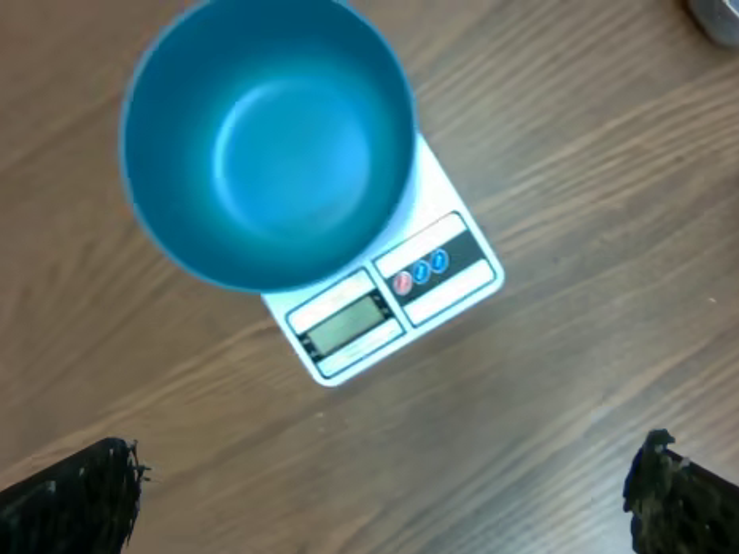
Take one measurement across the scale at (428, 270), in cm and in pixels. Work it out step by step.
Physical size ~ 15.3 cm
Edges: (278, 324), (466, 209)
Size in pixels = sqrt((466 - 278)**2 + (324 - 209)**2) = 220 px
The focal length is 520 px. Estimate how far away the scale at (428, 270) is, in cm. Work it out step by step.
Distance = focal length * physical size / size in pixels = 520 * 15.3 / 220 = 36.2 cm
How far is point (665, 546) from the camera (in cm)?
8.6
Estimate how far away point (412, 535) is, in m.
0.380
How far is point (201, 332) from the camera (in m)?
0.394
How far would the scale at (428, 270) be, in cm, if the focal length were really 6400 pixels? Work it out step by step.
Distance = focal length * physical size / size in pixels = 6400 * 15.3 / 220 = 445.1 cm
